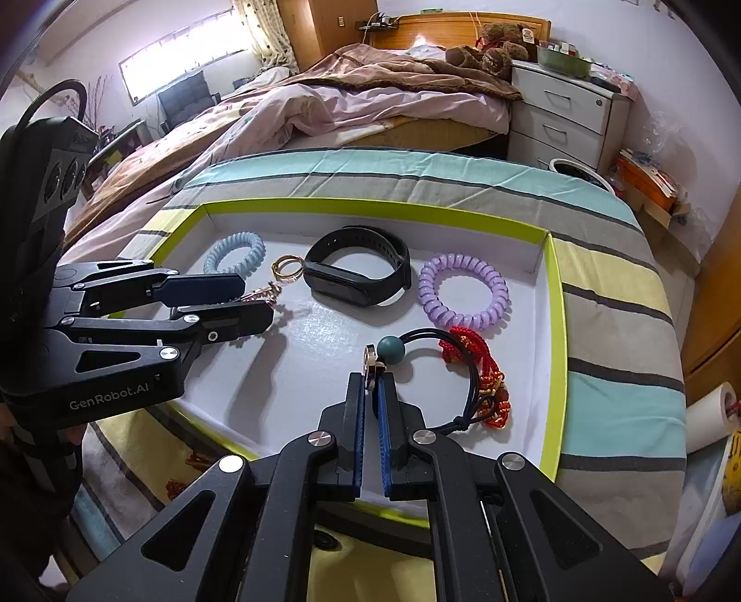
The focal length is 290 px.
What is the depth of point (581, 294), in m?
0.143
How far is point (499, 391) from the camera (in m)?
0.113
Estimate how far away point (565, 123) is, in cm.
64.2
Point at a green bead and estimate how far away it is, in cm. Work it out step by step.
Pixel: (389, 350)
Edge pixels: (376, 350), (405, 350)
Size in pixels = 405 - 376 = 29 px
True size ~ 1.3 cm
Depth = focal length * true size / size in pixels = 290 * 1.3 / 29 = 13.0 cm
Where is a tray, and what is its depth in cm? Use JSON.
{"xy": [260, 391], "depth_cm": 13.9}
